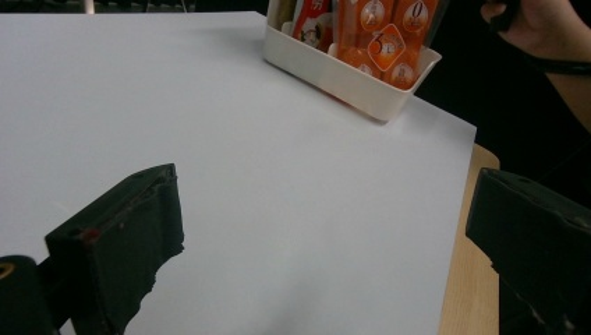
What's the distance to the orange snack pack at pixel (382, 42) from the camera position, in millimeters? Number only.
380

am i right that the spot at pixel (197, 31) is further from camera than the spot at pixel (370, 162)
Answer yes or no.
yes

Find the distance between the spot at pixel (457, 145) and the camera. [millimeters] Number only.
439

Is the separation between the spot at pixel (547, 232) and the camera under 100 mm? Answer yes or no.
yes

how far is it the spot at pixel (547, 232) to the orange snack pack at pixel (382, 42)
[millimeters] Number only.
365

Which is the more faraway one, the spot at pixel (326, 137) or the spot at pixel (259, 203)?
spot at pixel (326, 137)

